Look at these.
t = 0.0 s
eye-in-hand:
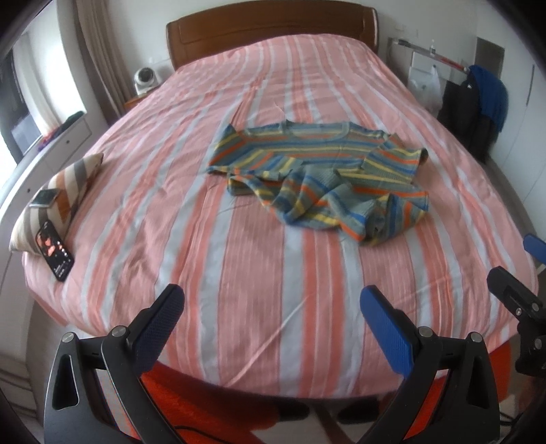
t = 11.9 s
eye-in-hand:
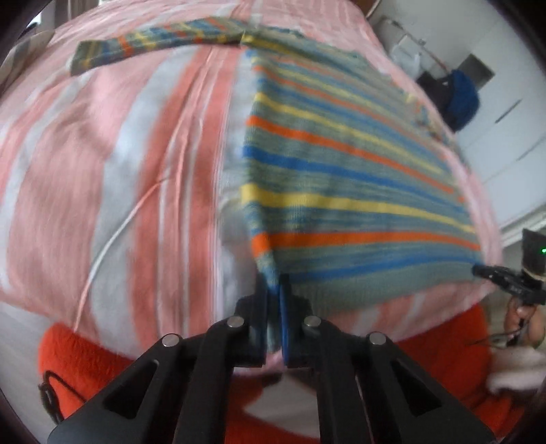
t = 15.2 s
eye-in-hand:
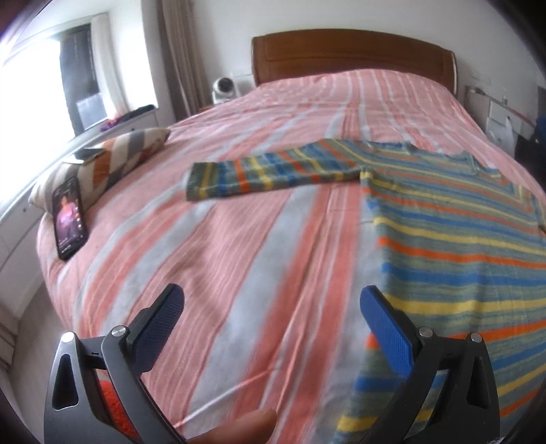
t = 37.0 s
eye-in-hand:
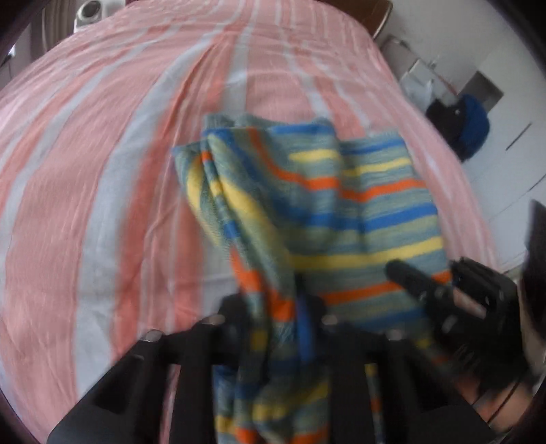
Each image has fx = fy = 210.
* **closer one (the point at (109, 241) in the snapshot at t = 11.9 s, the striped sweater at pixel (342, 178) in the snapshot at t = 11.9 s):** point at (109, 241) in the snapshot at t = 11.9 s
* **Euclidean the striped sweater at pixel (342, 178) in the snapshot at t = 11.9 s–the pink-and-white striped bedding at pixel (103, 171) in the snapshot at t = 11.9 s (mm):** 168
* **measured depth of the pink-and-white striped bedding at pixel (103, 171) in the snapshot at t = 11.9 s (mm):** 97
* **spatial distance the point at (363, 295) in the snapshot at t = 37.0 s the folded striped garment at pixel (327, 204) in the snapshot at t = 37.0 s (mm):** 60
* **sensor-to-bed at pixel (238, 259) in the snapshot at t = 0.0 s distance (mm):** 289
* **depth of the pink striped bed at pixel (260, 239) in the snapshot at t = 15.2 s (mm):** 189
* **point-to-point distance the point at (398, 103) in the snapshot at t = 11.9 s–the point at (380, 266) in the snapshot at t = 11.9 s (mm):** 337
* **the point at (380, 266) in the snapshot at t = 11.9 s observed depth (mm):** 150
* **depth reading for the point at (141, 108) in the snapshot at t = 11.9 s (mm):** 118
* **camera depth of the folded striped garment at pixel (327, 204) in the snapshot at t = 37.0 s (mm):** 126
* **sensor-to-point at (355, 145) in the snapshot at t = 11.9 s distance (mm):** 173
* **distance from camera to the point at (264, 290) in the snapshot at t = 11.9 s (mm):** 100
